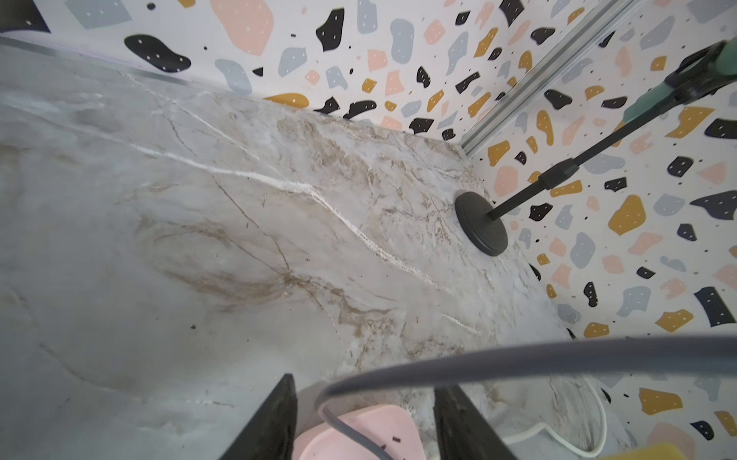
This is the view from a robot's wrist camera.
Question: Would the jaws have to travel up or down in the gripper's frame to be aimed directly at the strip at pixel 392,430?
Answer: You'd move down.

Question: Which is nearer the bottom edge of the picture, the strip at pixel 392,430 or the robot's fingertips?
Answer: The strip at pixel 392,430 is closer to the bottom edge than the robot's fingertips.

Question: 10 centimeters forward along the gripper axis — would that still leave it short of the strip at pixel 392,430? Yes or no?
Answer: no

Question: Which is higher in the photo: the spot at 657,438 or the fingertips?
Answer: The fingertips are higher in the photo.

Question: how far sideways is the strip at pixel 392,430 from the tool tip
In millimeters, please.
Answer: That's 20 millimeters to the right.

